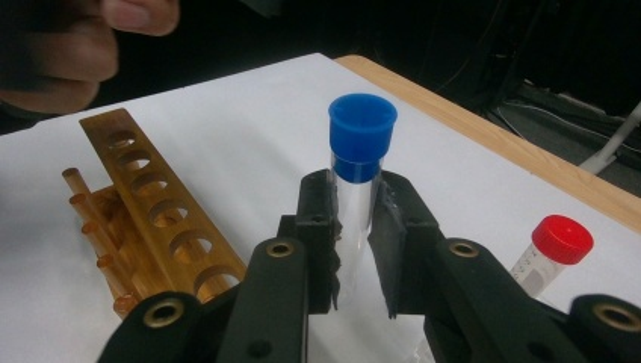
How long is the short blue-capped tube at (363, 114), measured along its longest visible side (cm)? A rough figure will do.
Roughly 2 centimeters.

